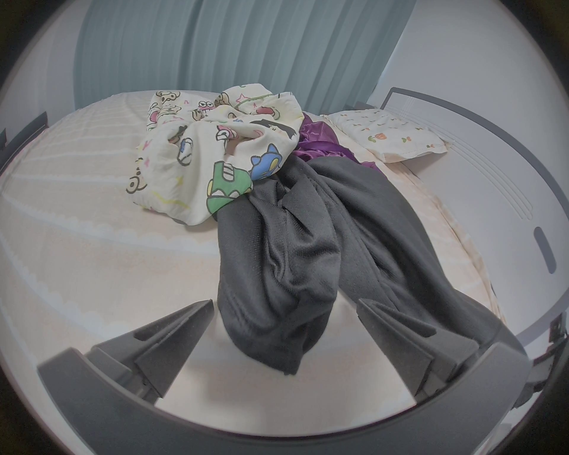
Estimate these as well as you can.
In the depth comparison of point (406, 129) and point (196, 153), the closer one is point (196, 153).
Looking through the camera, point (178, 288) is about nine centimetres away.
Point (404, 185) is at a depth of forty-five centimetres.
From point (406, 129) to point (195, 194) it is eighty-two centimetres.
